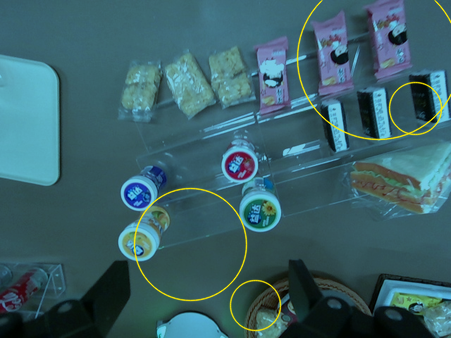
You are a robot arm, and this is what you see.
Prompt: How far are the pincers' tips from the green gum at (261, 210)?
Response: roughly 20.9 cm

